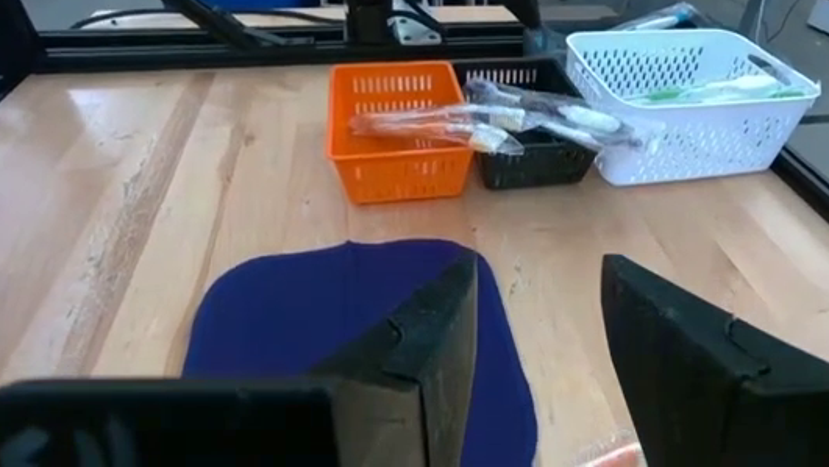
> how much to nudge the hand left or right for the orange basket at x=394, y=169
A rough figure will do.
Probably 8 cm left.
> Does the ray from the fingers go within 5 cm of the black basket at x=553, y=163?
no
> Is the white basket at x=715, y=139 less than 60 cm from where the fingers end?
yes
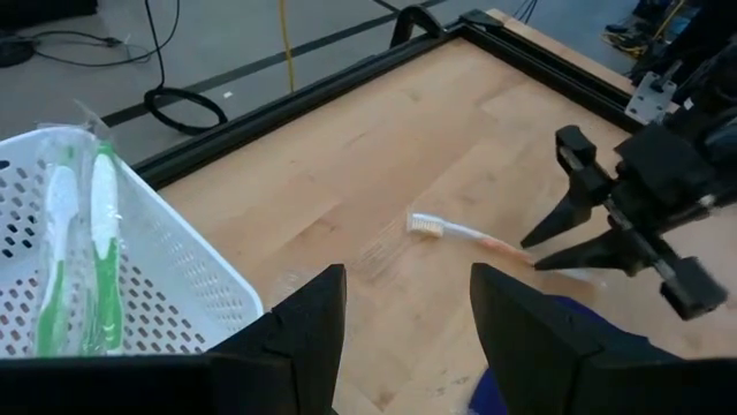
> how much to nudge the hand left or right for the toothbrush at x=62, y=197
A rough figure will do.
Probably 18 cm left.
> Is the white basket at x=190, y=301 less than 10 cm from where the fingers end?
no
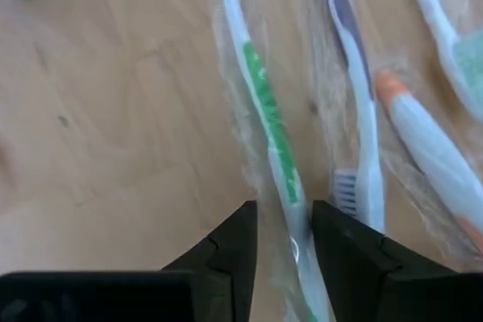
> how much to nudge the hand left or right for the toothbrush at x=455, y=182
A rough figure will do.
Probably 7 cm right.
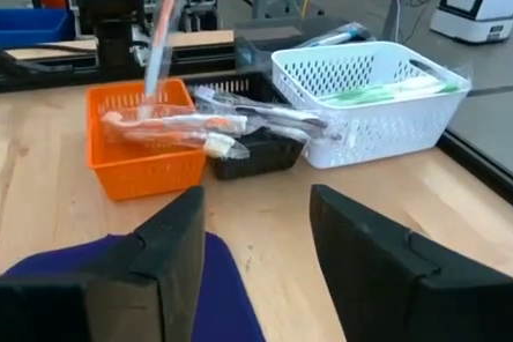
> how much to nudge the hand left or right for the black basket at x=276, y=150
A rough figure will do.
Probably 5 cm right.
